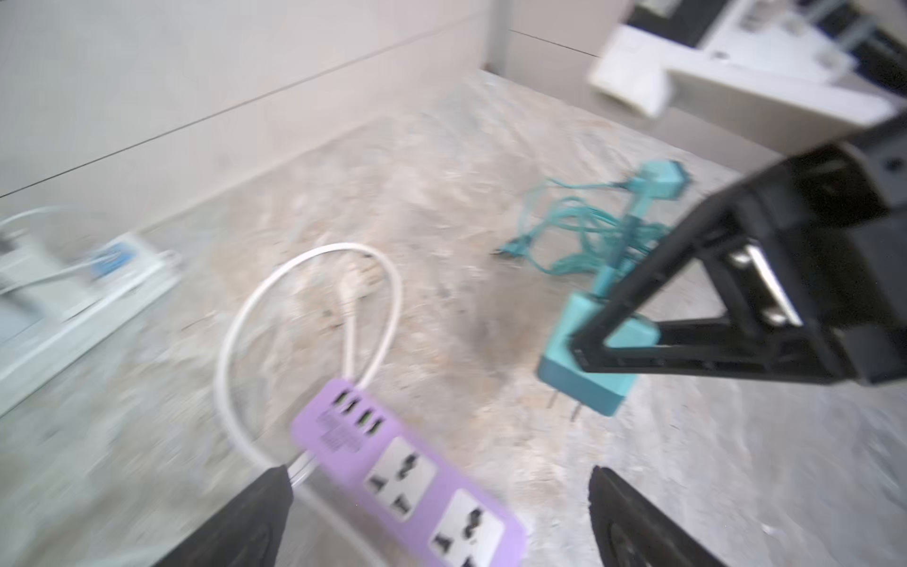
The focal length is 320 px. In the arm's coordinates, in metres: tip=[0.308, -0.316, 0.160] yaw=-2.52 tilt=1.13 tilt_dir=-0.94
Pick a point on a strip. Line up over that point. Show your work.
Strip: at (412, 481)
Spot straight below the gripper: (440, 527)
Offset right in the image ≈ -0.017 m
Offset up in the image ≈ 0.022 m
Image right, in the arm's axes = (cos(yaw), sin(yaw)) = (cos(-2.52), sin(-2.52)) = (-0.813, -0.582)
Image up, in the arm's axes = (-sin(yaw), cos(yaw)) = (0.582, -0.813)
Move = offset right * image right + offset up * image up = -0.017 * (-0.813, -0.582) + 0.022 * (0.582, -0.813) = (0.027, -0.008) m
Goal = tip + move = (0.308, -0.316) + (0.027, -0.008) = (0.335, -0.324) m
Length of the move = sqrt(0.027^2 + (-0.008)^2) = 0.028 m
Lined up before moving (within 0.02 m)? 0.028 >= 0.02, so no
